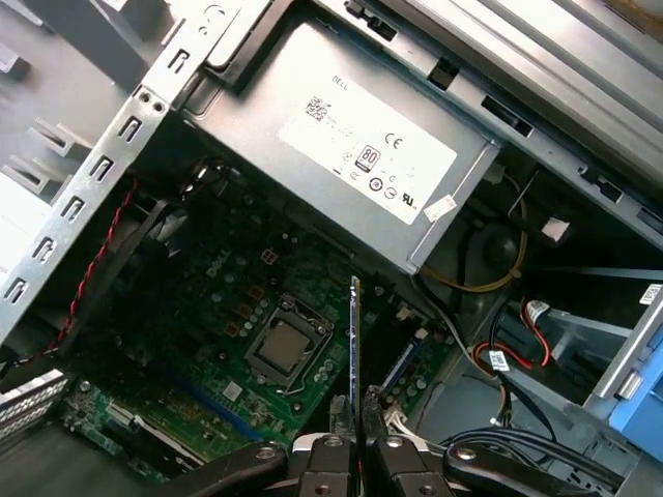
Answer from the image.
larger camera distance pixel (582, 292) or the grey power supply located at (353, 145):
pixel (582, 292)
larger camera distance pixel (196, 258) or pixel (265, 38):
pixel (196, 258)
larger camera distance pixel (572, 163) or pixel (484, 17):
pixel (484, 17)
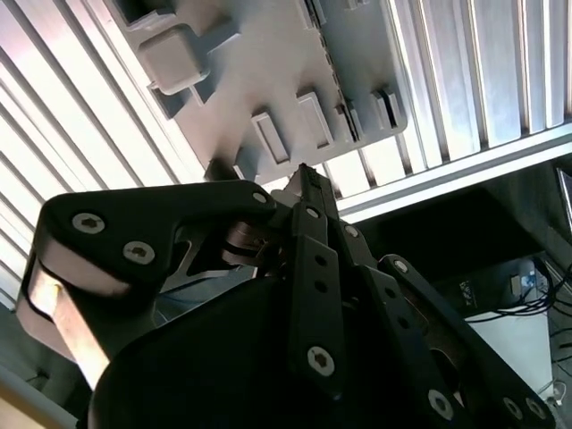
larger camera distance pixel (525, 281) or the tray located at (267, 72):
pixel (525, 281)
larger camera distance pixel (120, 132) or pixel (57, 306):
pixel (120, 132)
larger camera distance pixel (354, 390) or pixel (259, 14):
pixel (259, 14)
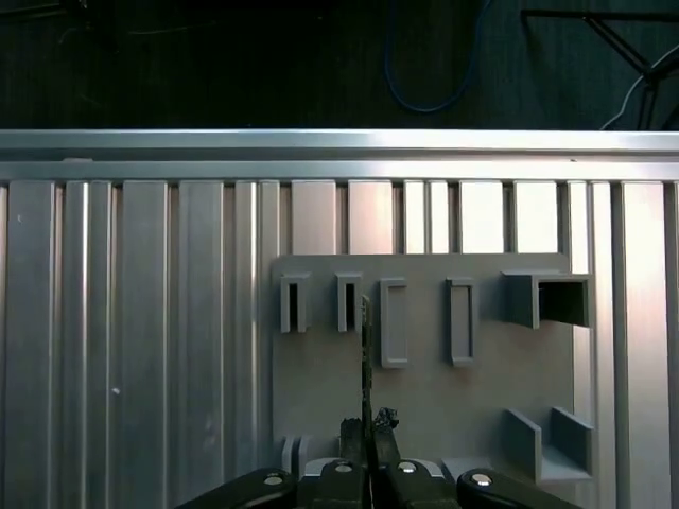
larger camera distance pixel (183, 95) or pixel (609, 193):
pixel (183, 95)
